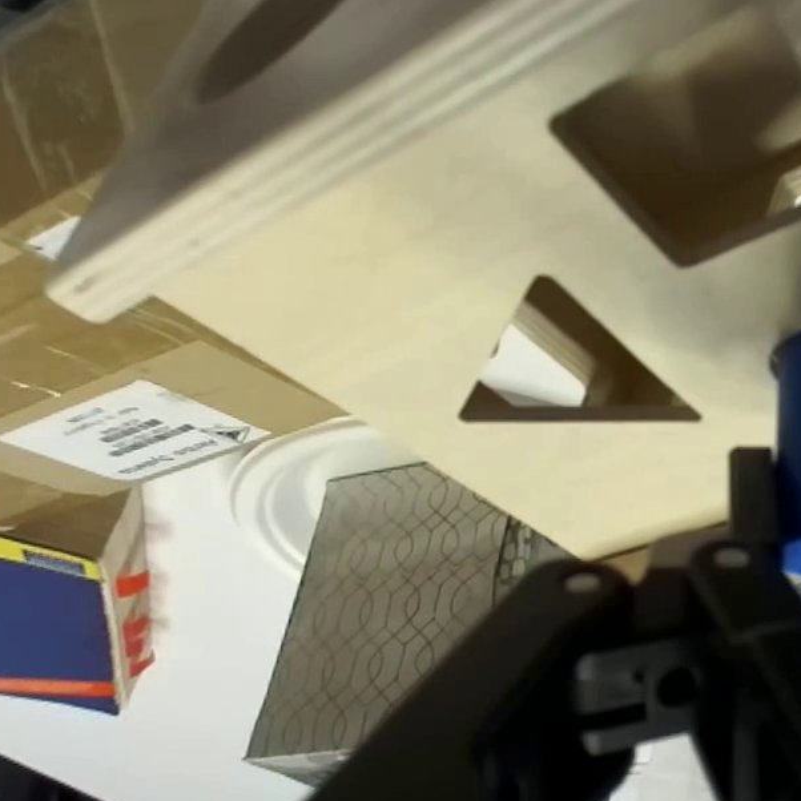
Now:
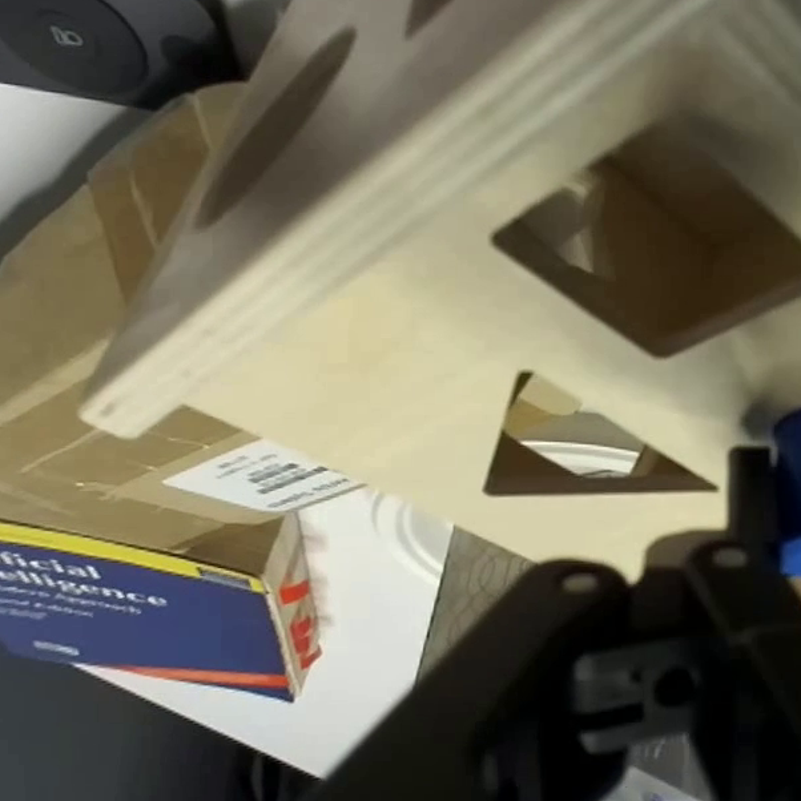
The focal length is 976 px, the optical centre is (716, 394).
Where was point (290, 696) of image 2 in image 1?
[115, 709]
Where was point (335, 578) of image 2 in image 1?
[177, 573]
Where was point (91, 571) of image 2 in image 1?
out of view
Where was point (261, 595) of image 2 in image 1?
[96, 583]
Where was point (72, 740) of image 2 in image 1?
out of view
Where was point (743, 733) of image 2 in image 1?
on the gripper
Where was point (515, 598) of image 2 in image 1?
on the gripper
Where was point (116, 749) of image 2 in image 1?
out of view
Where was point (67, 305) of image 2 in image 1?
out of view
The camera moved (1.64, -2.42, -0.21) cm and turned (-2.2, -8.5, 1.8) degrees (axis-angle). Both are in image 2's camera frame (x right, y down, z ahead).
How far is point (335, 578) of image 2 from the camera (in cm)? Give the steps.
Match in image 1: (177, 573)
Lens distortion: small
Corrected for the turn = (177, 573) rotated by (2.2, 8.5, -1.8) degrees = (360, 537)
Disparity in y = 537 − 578 = -41 px
Pixels from centre = 537 − 394 = 143 px
Depth = (focal length × move down − pixels from centre × move ahead) / disparity = (976 × (-2.42) − 143 × (-0.21)) / (-41) = (-2361.92 − (-30.03)) / (-41) = -2331.89 / (-41) = 56.9 cm
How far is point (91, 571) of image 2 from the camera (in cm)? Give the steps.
Match in image 1: out of view, so can't triangulate
Depth by eye ≈ 49.4 cm
